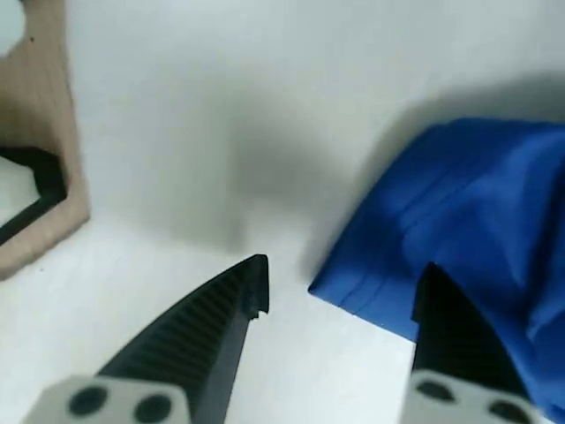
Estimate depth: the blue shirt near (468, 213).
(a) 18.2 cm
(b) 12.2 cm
(b) 12.2 cm
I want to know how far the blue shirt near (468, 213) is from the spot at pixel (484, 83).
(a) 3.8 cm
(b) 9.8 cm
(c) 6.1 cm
(a) 3.8 cm
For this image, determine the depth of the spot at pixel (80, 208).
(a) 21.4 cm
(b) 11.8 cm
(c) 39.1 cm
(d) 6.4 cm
(b) 11.8 cm
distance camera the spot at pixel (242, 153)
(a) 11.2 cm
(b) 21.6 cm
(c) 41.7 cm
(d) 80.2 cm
(a) 11.2 cm
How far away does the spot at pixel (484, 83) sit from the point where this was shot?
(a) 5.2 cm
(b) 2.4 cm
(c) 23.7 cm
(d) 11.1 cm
(d) 11.1 cm
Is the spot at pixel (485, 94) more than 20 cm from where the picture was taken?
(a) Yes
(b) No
(b) No
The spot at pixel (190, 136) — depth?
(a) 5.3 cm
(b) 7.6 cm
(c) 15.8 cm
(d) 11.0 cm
(d) 11.0 cm
